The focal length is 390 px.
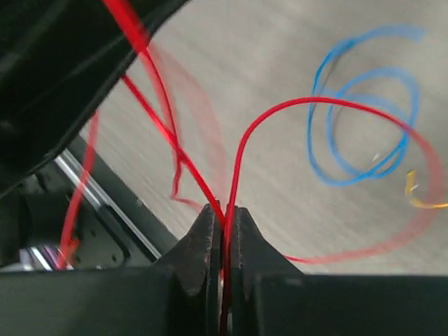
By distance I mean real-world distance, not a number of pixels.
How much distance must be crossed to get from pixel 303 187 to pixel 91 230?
24.6 cm

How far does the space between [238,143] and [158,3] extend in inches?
10.16

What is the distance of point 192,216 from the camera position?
0.370 meters

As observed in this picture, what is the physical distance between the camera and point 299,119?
31.7 cm

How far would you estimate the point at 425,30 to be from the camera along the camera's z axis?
0.882 ft

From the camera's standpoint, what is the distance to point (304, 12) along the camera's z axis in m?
0.315

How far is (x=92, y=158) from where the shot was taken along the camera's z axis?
0.445 m

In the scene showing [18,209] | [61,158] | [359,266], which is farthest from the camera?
[61,158]

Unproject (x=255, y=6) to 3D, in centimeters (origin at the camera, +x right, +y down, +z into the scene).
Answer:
(2.8, -14.3, 33.8)

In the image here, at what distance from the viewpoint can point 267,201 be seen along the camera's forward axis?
33.1cm

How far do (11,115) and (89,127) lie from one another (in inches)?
15.07

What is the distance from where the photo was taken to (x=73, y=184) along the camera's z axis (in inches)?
17.71

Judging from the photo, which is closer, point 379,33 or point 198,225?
point 198,225

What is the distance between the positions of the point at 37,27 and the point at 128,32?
21mm

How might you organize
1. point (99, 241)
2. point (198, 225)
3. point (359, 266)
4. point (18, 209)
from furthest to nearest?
point (99, 241)
point (18, 209)
point (359, 266)
point (198, 225)

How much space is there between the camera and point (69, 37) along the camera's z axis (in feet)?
0.261

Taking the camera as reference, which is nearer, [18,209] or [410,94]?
[410,94]

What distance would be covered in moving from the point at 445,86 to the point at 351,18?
0.290 feet

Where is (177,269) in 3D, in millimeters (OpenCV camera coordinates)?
(-10, 22, 84)

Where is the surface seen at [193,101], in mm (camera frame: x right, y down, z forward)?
(-29, -64, 372)

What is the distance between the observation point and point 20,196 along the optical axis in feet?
1.279

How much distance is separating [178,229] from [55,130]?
0.300 meters

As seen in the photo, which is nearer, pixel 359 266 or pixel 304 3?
pixel 359 266
